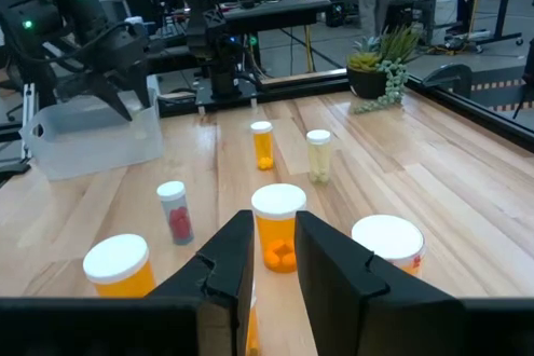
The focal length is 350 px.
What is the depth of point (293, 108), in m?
0.689
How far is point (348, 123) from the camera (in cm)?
59.2
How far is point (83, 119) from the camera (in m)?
0.622
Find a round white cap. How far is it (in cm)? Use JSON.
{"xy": [389, 236], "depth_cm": 23.2}
